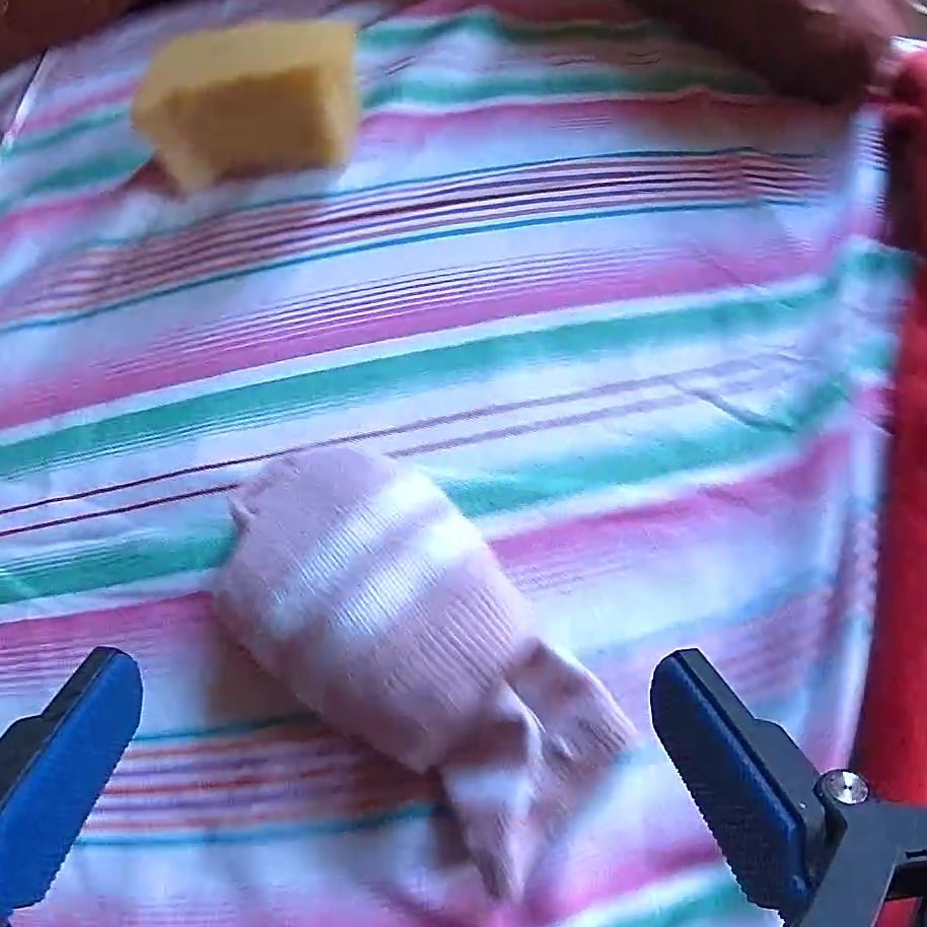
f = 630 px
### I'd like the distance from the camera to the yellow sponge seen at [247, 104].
18.1 cm

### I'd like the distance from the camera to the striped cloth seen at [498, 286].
19.5 cm

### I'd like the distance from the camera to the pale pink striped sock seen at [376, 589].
12.0 cm

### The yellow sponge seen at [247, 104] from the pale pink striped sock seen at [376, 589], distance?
16.5 cm

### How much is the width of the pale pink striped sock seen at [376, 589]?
4.9 cm

